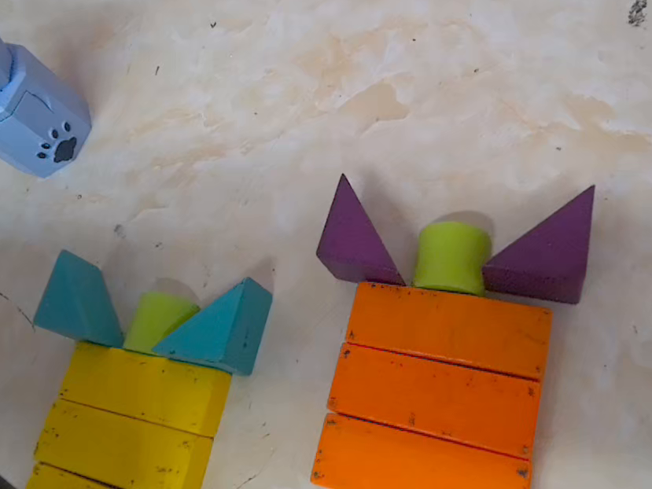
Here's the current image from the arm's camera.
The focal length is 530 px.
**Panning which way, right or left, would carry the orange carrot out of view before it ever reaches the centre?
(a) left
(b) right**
a

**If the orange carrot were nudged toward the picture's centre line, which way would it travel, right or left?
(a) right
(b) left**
b

